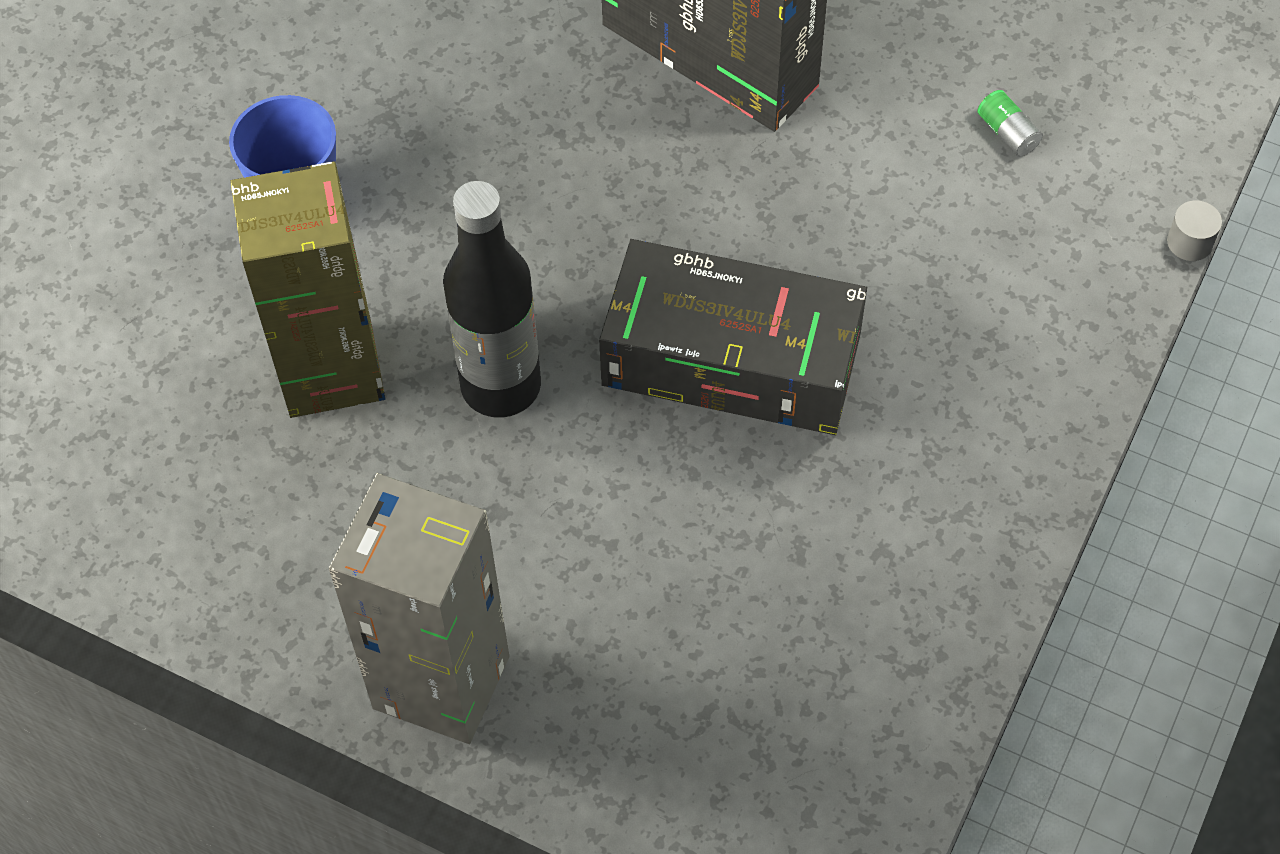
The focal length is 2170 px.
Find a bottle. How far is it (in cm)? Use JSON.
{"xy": [490, 309], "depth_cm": 146.5}
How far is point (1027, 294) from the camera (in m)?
1.636
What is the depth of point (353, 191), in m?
1.691
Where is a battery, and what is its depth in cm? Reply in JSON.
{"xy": [1010, 123], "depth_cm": 168.5}
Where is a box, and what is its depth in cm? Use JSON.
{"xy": [422, 606], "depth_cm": 128.1}
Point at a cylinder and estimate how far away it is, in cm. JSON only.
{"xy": [1194, 230], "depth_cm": 162.7}
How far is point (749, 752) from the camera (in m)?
1.458
